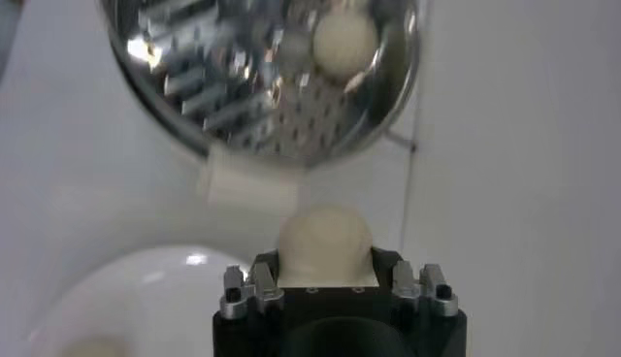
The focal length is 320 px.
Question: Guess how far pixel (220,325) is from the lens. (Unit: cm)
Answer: Approximately 14.3 cm.

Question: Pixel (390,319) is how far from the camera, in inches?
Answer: Its depth is about 5.7 in.

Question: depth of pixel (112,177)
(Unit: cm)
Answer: Close to 40.8 cm.

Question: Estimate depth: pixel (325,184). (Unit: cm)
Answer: Maybe 52.6 cm.

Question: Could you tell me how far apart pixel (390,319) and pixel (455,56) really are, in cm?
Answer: Just about 57.9 cm.

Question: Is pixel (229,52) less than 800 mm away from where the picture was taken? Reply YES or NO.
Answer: YES

